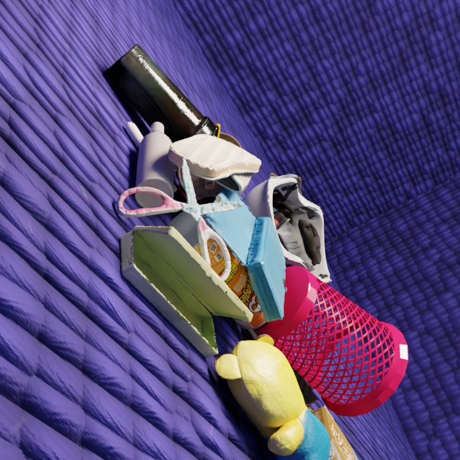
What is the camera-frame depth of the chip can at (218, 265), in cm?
86.6
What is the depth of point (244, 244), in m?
0.847
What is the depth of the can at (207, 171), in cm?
106.9
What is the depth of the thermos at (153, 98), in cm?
100.1
